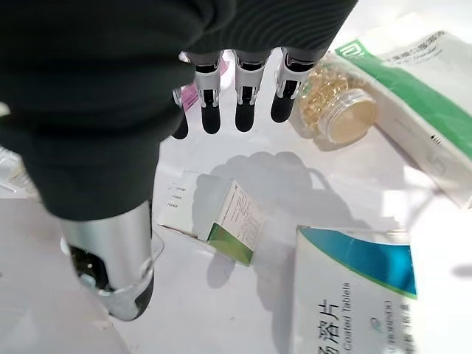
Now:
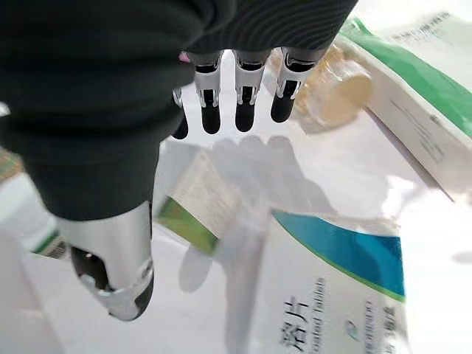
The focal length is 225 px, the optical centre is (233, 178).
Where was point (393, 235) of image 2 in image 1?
[404, 244]
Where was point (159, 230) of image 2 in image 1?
[197, 246]
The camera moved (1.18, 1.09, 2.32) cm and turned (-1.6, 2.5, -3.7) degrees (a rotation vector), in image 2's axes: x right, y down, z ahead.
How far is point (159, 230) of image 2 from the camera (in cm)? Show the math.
Match in image 1: (197, 246)
Lens distortion: small
With the camera's turn undone = (197, 246) rotated by (1.6, -2.5, 3.7) degrees = (183, 237)
Parallax in x = 183 − 159 = 24 px
Pixels from centre = 183 − 233 = -50 px
Depth = (focal length × move right − pixels from centre × move ahead) ÷ parallax = (225 × 1.18 − (-50) × 2.32) ÷ 24 = (265.5 − (-116)) ÷ 24 = 381.5 ÷ 24 = 15.9 cm
